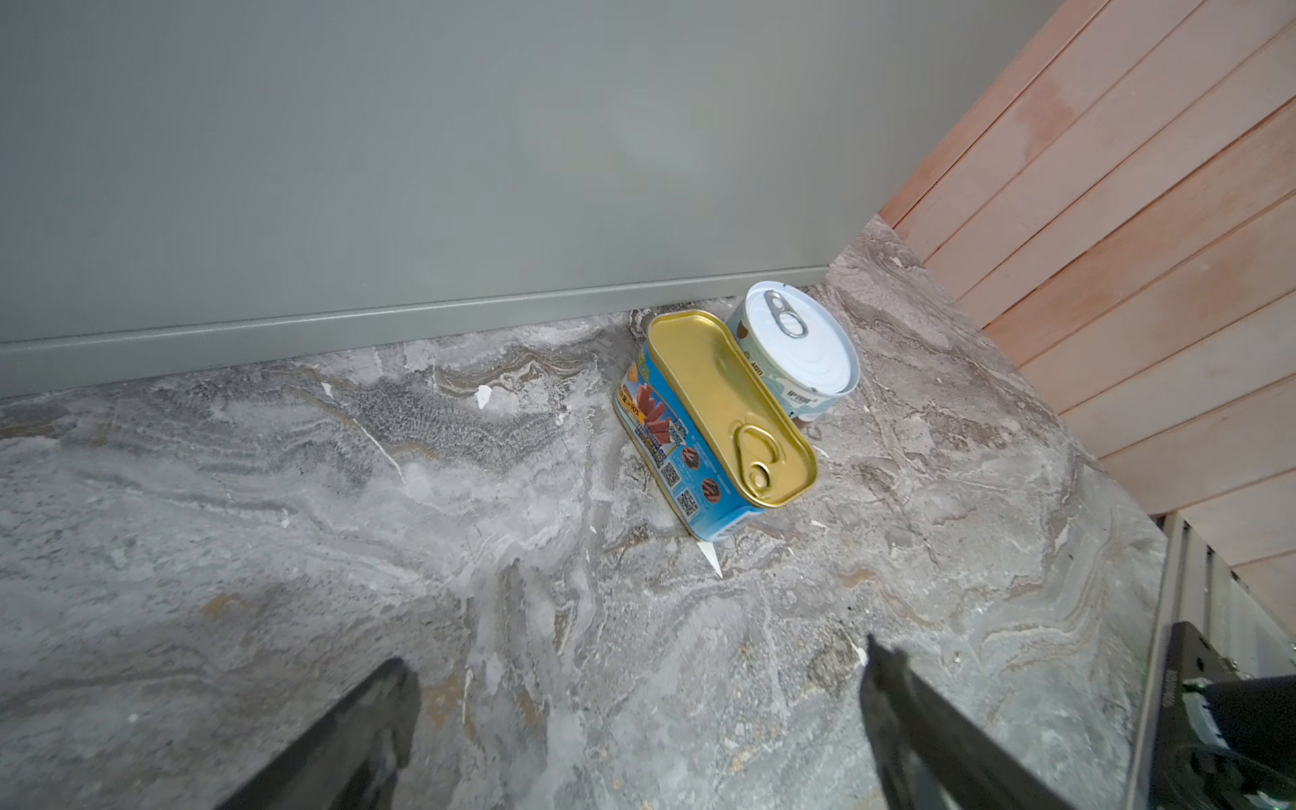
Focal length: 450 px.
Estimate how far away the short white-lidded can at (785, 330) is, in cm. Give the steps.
Actual size ≈ 7.7 cm
Opposite edges: (753, 285), (835, 402)
Size in the image = √((835 - 753)² + (402 - 285)²) = 143 px
Depth = focal length × actual size / size in the image = 450 × 7.7 / 143 = 24.2 cm
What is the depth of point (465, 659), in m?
0.160
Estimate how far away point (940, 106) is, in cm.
29.0
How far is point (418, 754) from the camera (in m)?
0.143
